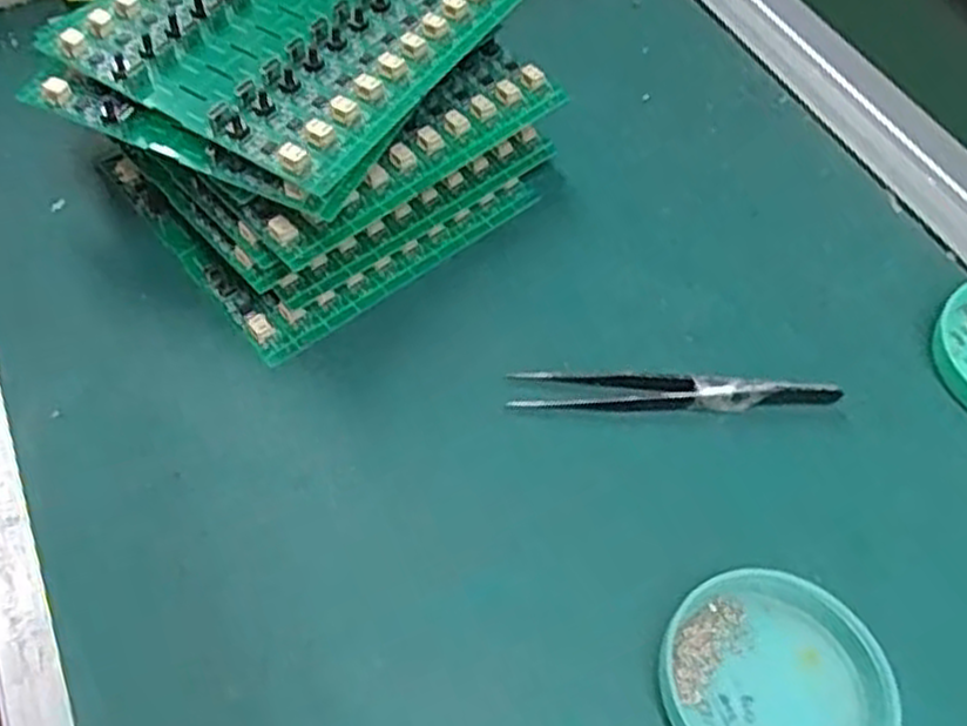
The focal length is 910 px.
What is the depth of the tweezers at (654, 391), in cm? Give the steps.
Edge pixels: (516, 381), (839, 387)
Real size across the line of sight ≈ 11.8 cm
Size in the image = √((839 − 516)² + (387 − 381)²) = 323 px
Distance = focal length × real size / size in the image = 910 × 11.8 / 323 = 33.2 cm
